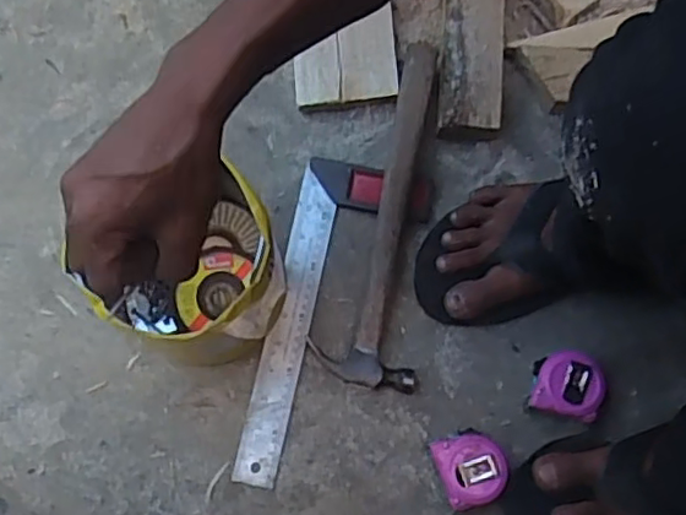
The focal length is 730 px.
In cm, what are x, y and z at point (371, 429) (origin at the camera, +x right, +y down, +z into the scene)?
(2.5, 15.0, 63.9)

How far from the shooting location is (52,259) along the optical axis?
0.679 m

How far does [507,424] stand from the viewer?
639 millimetres

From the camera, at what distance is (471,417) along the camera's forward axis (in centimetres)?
64.2

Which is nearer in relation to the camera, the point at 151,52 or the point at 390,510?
the point at 390,510

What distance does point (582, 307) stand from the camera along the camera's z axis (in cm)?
65.8

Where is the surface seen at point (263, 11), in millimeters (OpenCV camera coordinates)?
(-42, -130, 388)

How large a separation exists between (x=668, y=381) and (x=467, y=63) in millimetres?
338

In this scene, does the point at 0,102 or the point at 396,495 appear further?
the point at 0,102

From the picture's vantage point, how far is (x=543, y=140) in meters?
0.702

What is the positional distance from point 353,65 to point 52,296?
1.156 feet

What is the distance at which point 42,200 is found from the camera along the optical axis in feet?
2.272

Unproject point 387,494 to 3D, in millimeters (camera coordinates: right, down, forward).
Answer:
(38, 203, 627)

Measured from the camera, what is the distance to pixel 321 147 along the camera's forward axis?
708 millimetres

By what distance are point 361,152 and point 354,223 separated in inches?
2.80

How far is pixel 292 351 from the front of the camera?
25.92 inches

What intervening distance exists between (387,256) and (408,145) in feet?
0.335

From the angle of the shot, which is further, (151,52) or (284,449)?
(151,52)

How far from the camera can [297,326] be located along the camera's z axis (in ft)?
2.173

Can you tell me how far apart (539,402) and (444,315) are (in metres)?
0.110

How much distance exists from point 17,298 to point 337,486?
33.6cm
